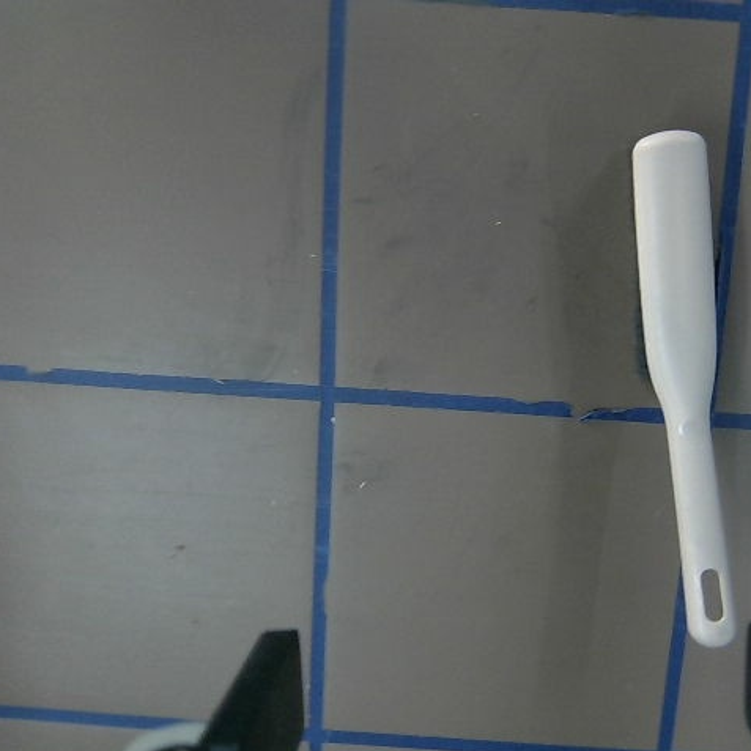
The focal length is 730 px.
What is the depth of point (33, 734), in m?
0.50
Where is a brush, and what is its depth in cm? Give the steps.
Pixel: (671, 158)
Edge pixels: (667, 131), (698, 642)
Size in the image = √((698 − 667)² + (642 − 131)²) = 512 px
Actual size ≈ 27.0 cm
Distance from the camera = focal length × actual size / size in the image = 730 × 27.0 / 512 = 38.5 cm
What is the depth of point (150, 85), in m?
0.43
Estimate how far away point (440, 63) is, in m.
0.42
